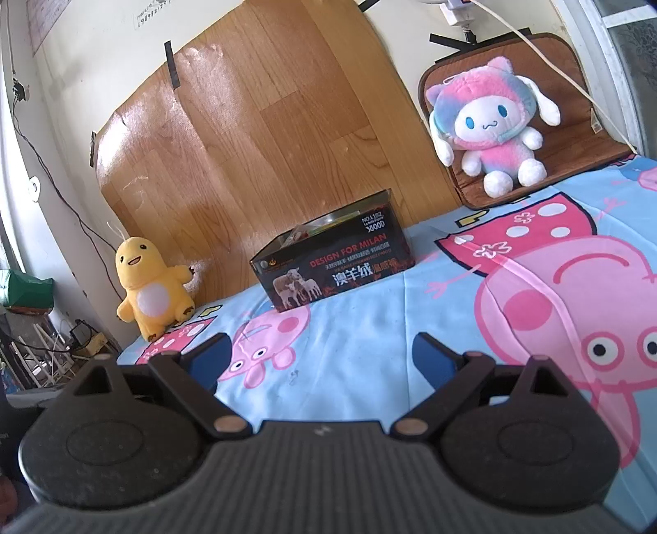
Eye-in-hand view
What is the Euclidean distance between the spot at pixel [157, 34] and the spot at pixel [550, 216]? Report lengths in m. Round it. 0.81m
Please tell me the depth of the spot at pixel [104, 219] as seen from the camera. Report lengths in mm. 702mm
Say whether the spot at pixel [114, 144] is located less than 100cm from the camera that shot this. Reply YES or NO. YES
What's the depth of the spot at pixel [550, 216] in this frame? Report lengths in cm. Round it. 28cm
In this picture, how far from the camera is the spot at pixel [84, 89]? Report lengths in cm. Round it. 55cm
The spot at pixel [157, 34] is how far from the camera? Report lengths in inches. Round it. 19in
